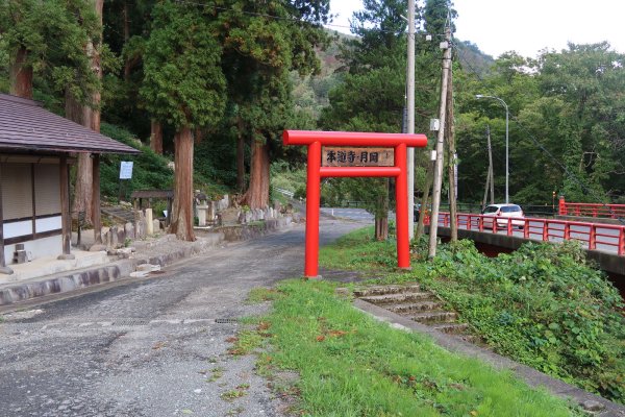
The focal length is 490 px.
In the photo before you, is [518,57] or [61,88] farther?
[518,57]

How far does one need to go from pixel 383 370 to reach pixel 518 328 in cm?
490

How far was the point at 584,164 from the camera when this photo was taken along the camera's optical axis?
34312 millimetres

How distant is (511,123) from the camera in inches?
1586

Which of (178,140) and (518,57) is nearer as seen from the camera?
(178,140)

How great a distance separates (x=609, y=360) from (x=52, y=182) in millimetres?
13761

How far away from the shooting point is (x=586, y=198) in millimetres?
32438

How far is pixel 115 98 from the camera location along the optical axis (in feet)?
79.6

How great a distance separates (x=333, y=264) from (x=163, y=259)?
5240mm

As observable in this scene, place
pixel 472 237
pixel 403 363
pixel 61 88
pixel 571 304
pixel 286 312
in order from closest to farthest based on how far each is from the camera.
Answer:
pixel 403 363 < pixel 286 312 < pixel 571 304 < pixel 61 88 < pixel 472 237

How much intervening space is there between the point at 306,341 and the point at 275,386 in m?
1.32

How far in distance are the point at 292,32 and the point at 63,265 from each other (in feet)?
40.1

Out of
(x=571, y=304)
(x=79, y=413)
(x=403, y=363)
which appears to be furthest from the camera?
(x=571, y=304)

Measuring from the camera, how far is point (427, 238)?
52.5ft

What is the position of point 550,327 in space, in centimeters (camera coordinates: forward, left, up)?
(924, -445, -223)

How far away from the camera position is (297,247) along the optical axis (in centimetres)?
1992

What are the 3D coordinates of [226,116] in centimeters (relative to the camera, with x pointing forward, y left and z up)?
(2886, 502, 538)

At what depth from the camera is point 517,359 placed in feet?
27.4

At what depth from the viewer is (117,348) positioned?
655 cm

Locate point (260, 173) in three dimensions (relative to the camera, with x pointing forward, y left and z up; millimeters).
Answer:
(31641, 3300, 2234)

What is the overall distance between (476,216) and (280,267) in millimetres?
10191

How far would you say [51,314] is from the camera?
8742 mm

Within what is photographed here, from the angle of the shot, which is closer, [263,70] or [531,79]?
[263,70]
